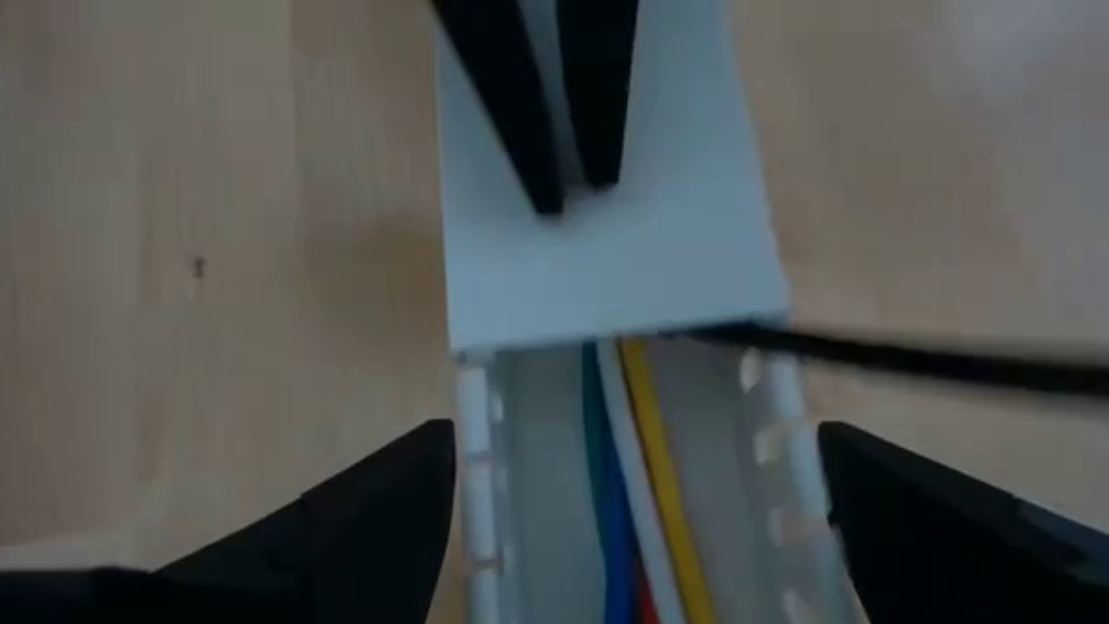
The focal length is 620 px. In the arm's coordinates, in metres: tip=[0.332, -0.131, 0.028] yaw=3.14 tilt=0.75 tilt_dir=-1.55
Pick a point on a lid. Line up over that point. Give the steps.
Lid: at (653, 258)
Spot straight below the gripper: (626, 474)
Offset right in the image ~ 0.003 m
Offset up in the image ~ 0.026 m
Image right, in the arm's axes = (cos(yaw), sin(yaw)) = (cos(3.14), sin(3.14)) = (-1.000, 0.002)
Image up, in the arm's axes = (-sin(yaw), cos(yaw)) = (-0.002, -1.000)
Move = offset right * image right + offset up * image up = 0.003 * (-1.000, 0.002) + 0.026 * (-0.002, -1.000) = (-0.003, -0.026) m
Goal = tip + move = (0.332, -0.131) + (-0.003, -0.026) = (0.329, -0.157) m
Distance to move = sqrt((-0.003)**2 + (-0.026)**2) = 0.026 m
Lined up before the move (within 0.02 m)? 0.026 >= 0.02, so no
